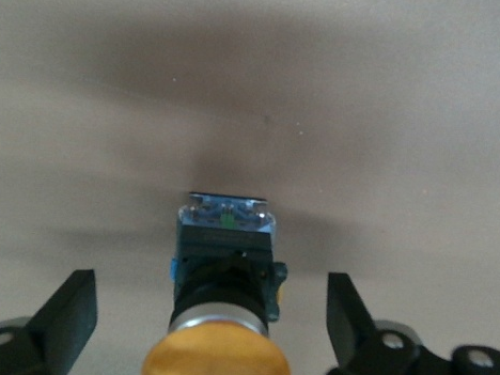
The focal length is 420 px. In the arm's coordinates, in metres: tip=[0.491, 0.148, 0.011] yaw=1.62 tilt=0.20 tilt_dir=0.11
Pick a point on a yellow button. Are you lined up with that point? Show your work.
Yellow button: pixel (215, 362)
Spot straight below the gripper: (217, 262)
Offset right in the picture ≈ 0.003 m
Offset up in the picture ≈ 0.026 m (measured parallel to the ground, though from here the point appears below the landing spot)
Picture right, in the arm's axes = (cos(yaw), sin(yaw)) = (cos(1.62), sin(1.62)) = (-0.049, 0.999)
Picture up, in the arm's axes = (-sin(yaw), cos(yaw)) = (-0.999, -0.049)
Move = offset right × picture right + offset up × picture up = 0.003 × (-0.049, 0.999) + 0.026 × (-0.999, -0.049) = (-0.026, 0.002) m
New position = tip + move = (0.491, 0.148) + (-0.026, 0.002) = (0.465, 0.150) m
Distance to move = √((-0.026)² + 0.002²) = 0.026 m
Lined up (within 0.02 m)? 0.026 ≥ 0.02, so no
